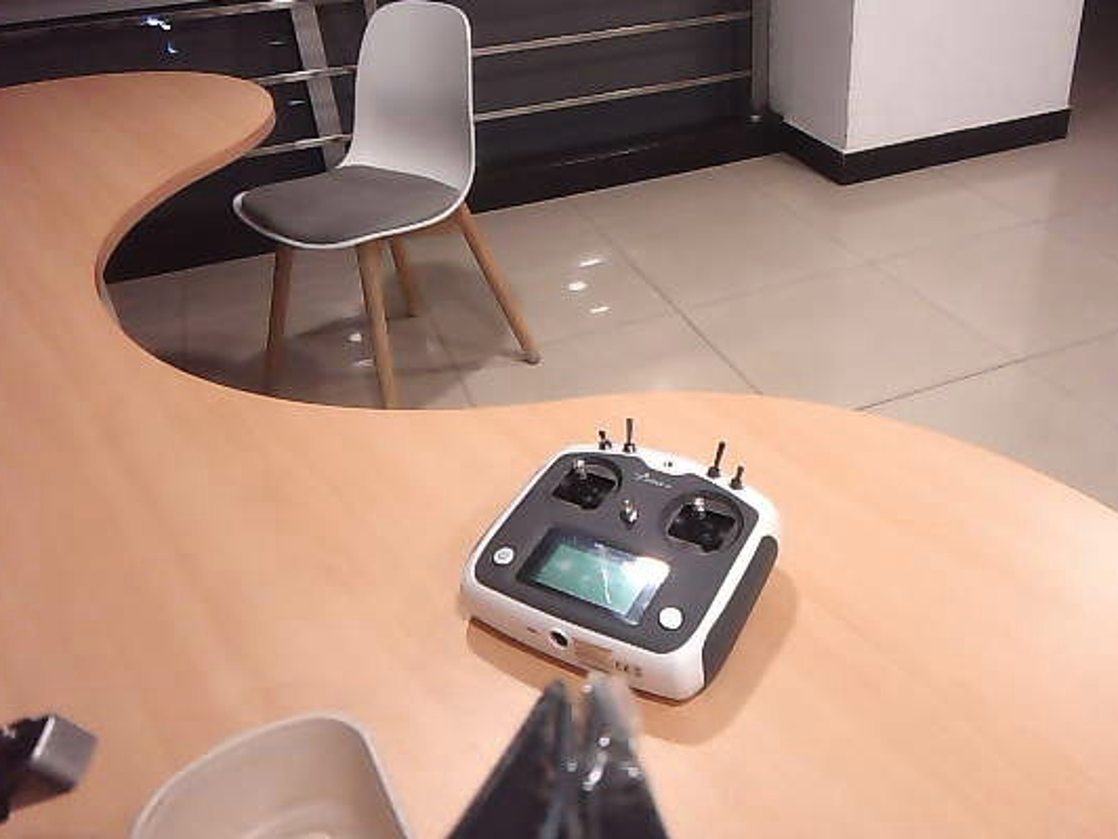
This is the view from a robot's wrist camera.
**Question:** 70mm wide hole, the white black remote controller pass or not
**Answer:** No.

